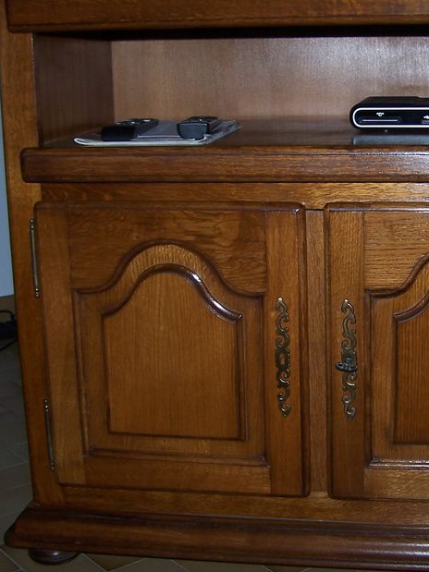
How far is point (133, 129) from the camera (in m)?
1.502
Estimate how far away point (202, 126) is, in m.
1.508
